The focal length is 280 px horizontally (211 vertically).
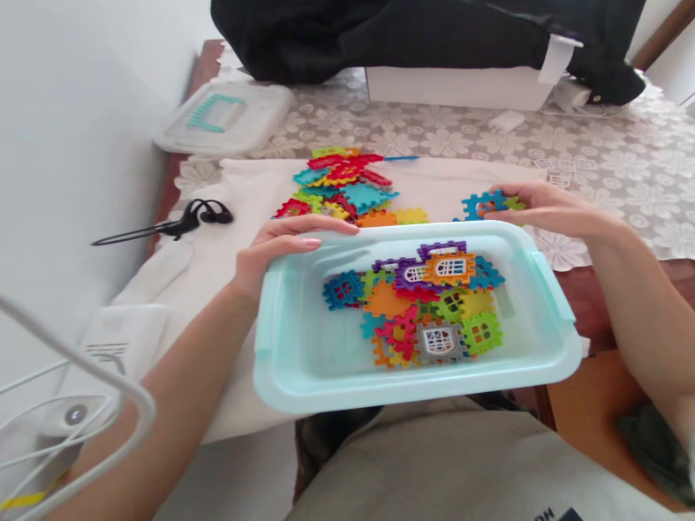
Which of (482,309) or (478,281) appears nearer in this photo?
(478,281)

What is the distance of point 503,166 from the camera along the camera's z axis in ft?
1.278

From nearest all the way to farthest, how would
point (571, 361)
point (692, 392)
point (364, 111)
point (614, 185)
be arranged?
point (571, 361), point (692, 392), point (614, 185), point (364, 111)

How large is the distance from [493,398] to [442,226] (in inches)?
18.61

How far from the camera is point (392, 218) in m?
0.367

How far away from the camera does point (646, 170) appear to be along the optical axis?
369 mm

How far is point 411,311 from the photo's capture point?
291mm

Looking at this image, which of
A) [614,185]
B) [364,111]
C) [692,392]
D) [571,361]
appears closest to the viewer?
[571,361]

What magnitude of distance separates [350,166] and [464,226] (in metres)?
0.229

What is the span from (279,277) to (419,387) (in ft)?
0.489

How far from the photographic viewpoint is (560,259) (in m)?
0.335

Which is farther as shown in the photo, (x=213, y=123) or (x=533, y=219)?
(x=213, y=123)

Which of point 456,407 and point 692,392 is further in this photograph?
point 456,407

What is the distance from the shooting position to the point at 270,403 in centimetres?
21.4

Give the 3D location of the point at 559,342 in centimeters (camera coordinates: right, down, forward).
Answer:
(16.3, 8.5, 19.3)

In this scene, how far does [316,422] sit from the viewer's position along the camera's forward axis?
0.510 metres

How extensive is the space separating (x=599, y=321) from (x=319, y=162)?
47.9cm

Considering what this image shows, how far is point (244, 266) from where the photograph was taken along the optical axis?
10.30 inches

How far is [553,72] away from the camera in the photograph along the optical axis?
342 millimetres

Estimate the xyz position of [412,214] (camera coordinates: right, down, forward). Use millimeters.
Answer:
(95, -90, 394)

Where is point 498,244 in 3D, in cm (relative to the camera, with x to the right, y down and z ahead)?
(15.7, -2.1, 26.4)

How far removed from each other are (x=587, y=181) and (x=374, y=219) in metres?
0.372

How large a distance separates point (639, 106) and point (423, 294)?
73.0 centimetres
